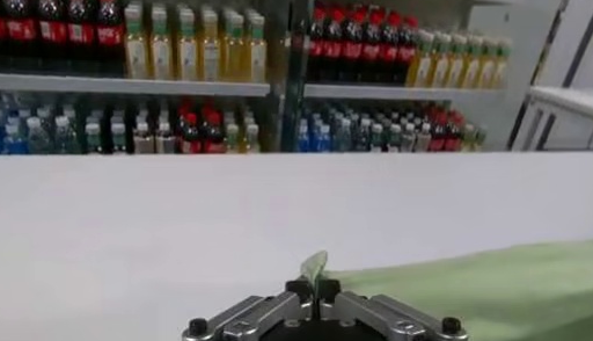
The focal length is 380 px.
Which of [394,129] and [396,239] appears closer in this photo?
[396,239]

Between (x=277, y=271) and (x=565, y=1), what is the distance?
1.537 m

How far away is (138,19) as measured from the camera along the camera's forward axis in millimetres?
1087

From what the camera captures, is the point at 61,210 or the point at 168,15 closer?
the point at 61,210

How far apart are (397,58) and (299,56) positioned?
1.375 feet

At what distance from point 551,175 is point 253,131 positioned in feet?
2.932

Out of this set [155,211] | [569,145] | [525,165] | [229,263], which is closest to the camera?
[229,263]

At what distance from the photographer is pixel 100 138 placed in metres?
1.176

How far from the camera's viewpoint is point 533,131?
2659mm

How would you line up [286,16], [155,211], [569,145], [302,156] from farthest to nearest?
[569,145], [286,16], [302,156], [155,211]

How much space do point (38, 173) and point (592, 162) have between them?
3.022 feet

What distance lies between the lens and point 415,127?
1544 mm

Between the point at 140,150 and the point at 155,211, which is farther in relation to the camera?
the point at 140,150

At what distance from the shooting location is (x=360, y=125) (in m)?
1.433

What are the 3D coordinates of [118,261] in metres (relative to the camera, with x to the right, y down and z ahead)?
(-0.163, 0.083, 0.342)

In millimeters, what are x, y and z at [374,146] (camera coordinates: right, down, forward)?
(297, -89, 1473)

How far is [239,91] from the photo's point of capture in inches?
48.17

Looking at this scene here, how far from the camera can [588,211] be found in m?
0.547

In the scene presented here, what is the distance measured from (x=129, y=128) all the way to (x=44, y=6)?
15.50 inches

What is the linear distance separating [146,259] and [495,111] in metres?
1.655

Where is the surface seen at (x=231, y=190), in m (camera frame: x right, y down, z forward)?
(-0.082, 0.026, 0.477)

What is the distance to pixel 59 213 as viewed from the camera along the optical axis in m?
0.394

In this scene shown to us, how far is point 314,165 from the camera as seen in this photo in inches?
22.55
